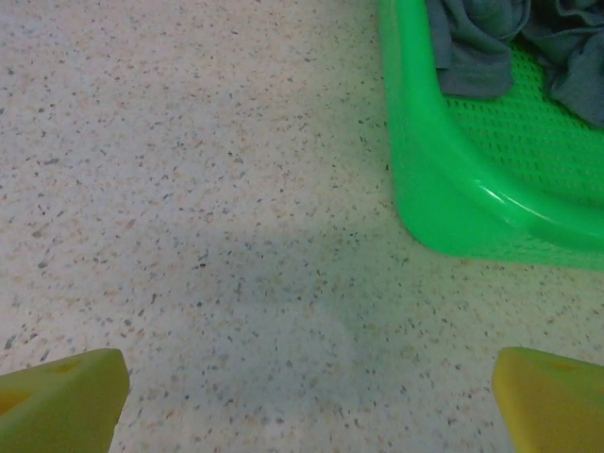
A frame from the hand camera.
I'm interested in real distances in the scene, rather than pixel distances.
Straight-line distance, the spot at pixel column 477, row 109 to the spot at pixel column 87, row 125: 26.3cm.
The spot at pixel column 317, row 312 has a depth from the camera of 18.7cm.
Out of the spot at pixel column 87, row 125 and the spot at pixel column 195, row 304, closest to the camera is the spot at pixel column 195, row 304.
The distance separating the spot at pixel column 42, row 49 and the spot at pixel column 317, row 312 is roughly 23.9cm.
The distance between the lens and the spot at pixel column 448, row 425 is 17.4cm.
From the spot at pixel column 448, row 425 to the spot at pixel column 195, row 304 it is 13.4cm.
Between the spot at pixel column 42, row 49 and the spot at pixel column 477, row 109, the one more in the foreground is the spot at pixel column 42, row 49.
